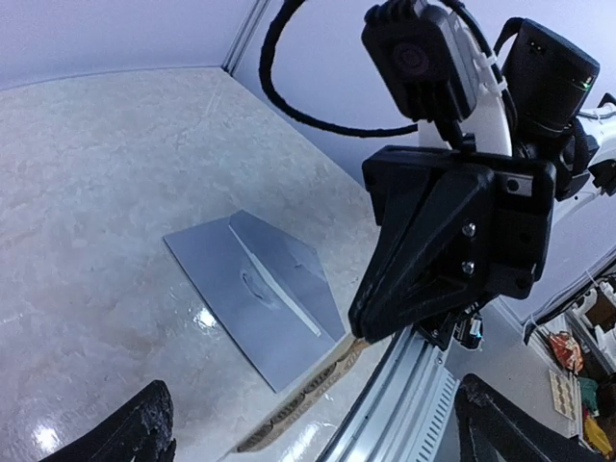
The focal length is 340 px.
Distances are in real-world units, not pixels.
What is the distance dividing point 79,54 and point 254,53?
0.471m

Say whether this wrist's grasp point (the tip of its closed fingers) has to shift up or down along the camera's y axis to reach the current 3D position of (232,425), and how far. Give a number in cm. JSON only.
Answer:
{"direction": "down", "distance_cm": 13.1}

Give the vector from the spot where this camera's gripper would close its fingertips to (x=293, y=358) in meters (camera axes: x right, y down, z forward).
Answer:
(-0.019, 0.090, 0.265)

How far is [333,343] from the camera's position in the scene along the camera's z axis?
0.403 m

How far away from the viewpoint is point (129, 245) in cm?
34.7

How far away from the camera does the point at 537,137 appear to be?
0.179m

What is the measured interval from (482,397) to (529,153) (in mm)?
169

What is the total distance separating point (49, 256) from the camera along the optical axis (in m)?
0.284

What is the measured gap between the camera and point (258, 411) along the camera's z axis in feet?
0.982

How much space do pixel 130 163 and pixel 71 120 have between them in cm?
13.8

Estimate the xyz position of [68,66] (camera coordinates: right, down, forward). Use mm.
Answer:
(-462, -317, 487)

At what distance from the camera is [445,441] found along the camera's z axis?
0.368 metres

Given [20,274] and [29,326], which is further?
[20,274]

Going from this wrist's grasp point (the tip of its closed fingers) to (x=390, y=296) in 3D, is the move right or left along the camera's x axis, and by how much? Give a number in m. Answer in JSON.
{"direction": "right", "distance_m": 0.028}

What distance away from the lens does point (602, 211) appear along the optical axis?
523 millimetres

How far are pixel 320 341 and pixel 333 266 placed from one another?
13.7 centimetres

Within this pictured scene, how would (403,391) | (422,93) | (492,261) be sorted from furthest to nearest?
(403,391)
(492,261)
(422,93)

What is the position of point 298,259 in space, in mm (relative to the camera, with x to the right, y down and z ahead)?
(-13, 36, 435)

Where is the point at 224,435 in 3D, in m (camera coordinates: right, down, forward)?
(-0.077, 0.187, 0.267)

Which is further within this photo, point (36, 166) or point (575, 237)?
point (575, 237)

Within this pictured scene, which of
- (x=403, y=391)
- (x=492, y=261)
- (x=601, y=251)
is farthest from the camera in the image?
(x=601, y=251)

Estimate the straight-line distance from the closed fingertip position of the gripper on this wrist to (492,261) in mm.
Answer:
111

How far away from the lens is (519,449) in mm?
56

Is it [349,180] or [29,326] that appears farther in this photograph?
[349,180]

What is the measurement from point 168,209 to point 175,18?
1.598 ft

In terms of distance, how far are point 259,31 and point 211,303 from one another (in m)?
0.752

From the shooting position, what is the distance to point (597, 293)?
871 millimetres
